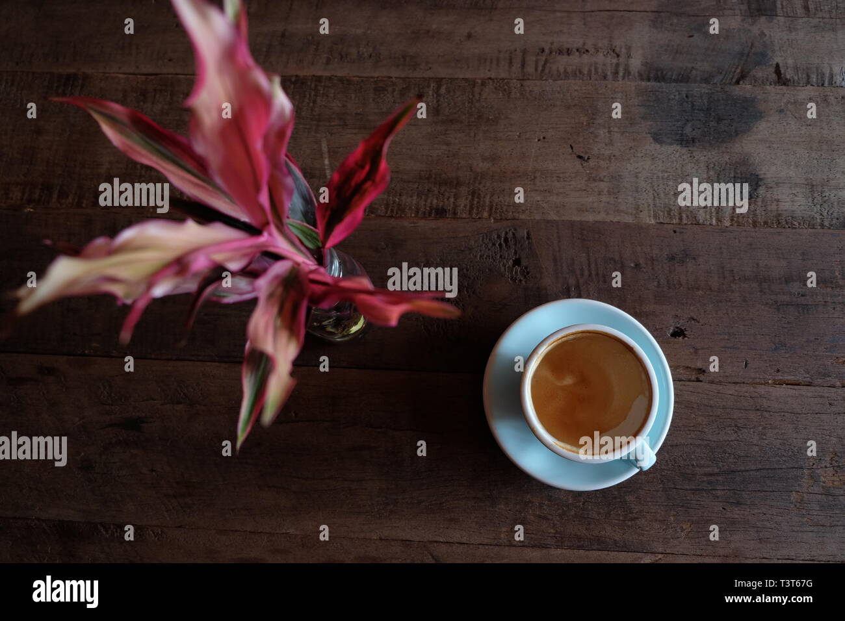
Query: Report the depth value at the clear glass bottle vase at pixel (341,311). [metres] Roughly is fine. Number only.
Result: 0.71
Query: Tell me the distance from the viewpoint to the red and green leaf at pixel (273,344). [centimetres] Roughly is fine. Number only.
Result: 49
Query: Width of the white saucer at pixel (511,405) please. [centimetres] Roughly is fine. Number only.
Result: 16
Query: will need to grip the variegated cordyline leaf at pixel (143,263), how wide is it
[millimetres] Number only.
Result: 58
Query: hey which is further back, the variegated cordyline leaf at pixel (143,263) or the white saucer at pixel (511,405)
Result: white saucer
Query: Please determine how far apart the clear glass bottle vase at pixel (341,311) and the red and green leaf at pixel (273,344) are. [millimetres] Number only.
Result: 217
